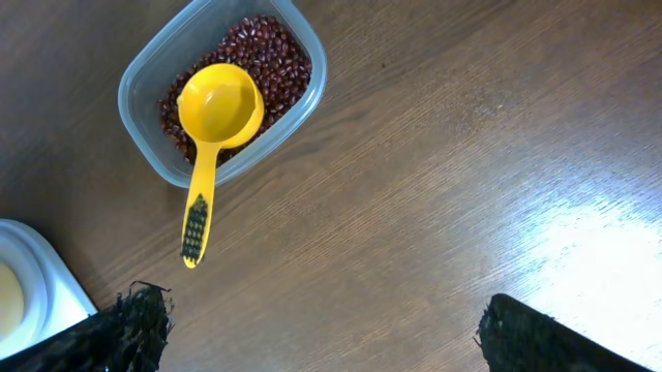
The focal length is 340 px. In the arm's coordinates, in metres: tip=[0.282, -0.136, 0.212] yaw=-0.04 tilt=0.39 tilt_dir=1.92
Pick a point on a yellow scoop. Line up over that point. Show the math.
Yellow scoop: at (219, 101)
Going straight down, the gripper lands at: (366, 207)
Error right in the picture ≈ -0.117 m
Error up in the picture ≈ 0.090 m
Picture right, in the arm's axes = (cos(yaw), sin(yaw)) = (cos(-0.04), sin(-0.04)) = (0.999, -0.040)
Picture up, in the arm's axes = (-sin(yaw), cos(yaw)) = (0.040, 0.999)
Move = error right × picture right + error up × picture up = -0.117 × (0.999, -0.040) + 0.090 × (0.040, 0.999) = (-0.113, 0.095) m
New position = tip + move = (0.282, -0.136) + (-0.113, 0.095) = (0.169, -0.041) m
Length of the move = √((-0.113)² + 0.095²) = 0.148 m
Lined up before the move (within 0.02 m)? 0.148 ≥ 0.02, so no
